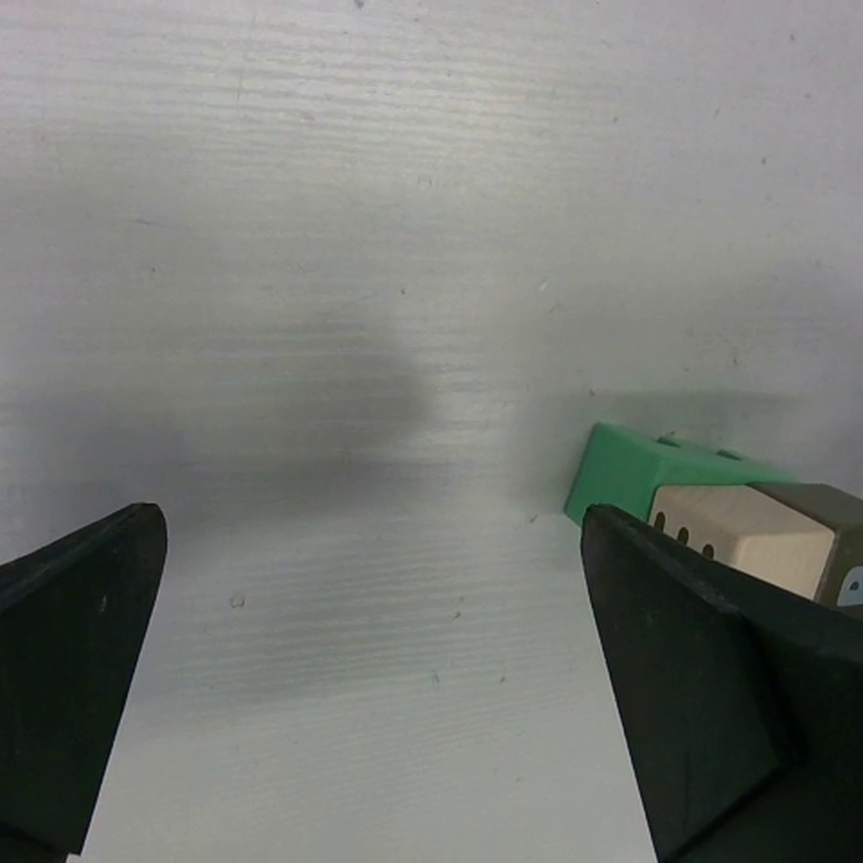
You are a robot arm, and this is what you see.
Operator: Sideways distance, fingertips to the cube at (736, 538)?
(A) 80 millimetres to the right (B) 80 millimetres to the left
Robot: (A) 80 millimetres to the right
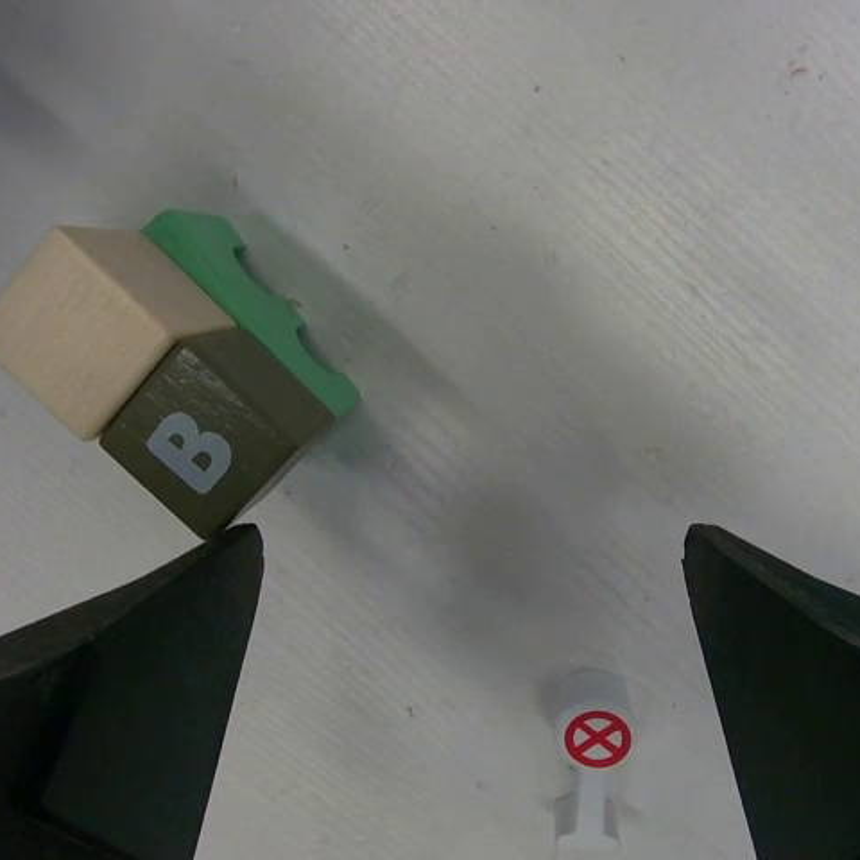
Operator: Sideways distance, fingertips to the wooden cube?
(A) 73 millimetres to the left (B) 73 millimetres to the right
Robot: (A) 73 millimetres to the left
